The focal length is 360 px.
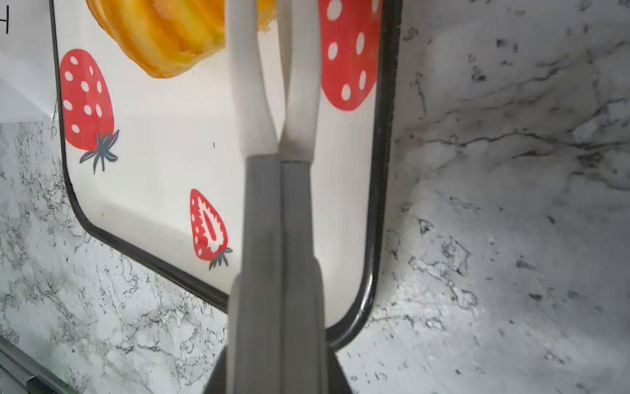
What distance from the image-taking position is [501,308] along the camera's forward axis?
0.432ft

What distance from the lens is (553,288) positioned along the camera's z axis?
0.122 meters

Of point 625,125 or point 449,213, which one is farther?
point 449,213

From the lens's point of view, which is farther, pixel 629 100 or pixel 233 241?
pixel 233 241

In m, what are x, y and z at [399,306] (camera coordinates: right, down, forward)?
(0.033, 0.040, 0.153)

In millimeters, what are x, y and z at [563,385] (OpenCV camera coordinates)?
(77, 55, 127)

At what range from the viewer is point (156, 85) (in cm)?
21.1

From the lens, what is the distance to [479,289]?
0.441 feet

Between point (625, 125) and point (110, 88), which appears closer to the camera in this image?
point (625, 125)

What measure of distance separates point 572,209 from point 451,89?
0.160 ft

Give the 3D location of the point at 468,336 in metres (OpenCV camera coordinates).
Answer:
(0.054, 0.046, 0.140)

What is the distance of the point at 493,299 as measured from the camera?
13.3cm

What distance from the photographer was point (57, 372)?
0.418 meters

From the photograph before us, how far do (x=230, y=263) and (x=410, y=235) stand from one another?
3.97 inches

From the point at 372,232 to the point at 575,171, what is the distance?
2.43 inches

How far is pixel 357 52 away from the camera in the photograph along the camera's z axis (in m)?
0.134

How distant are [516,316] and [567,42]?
81 mm

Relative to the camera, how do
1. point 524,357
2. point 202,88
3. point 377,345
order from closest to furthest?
point 524,357 < point 377,345 < point 202,88

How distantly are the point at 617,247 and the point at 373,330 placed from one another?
0.089 metres

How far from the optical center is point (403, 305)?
0.152 metres

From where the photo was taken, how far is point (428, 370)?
152 millimetres

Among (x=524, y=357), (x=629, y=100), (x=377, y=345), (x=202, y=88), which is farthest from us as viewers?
(x=202, y=88)

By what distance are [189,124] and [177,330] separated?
137mm
